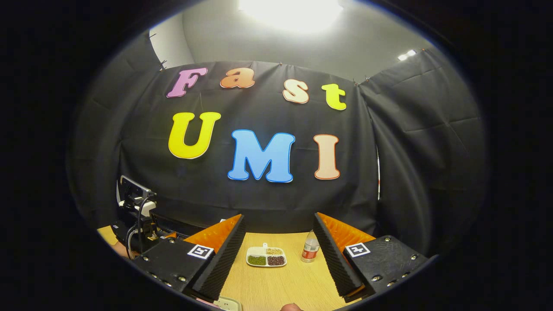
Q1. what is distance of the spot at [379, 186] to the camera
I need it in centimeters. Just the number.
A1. 71.5

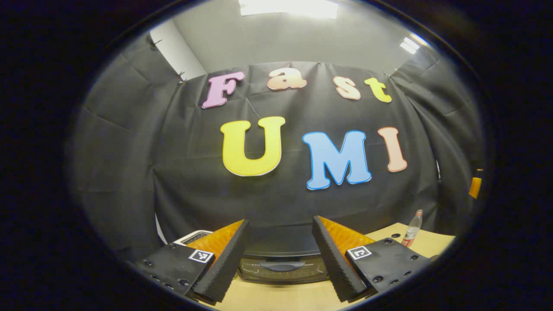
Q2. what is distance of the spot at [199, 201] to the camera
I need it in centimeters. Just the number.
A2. 61.8

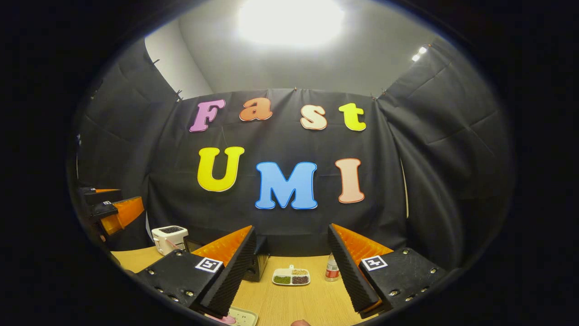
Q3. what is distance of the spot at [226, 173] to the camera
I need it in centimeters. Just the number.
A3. 77.1

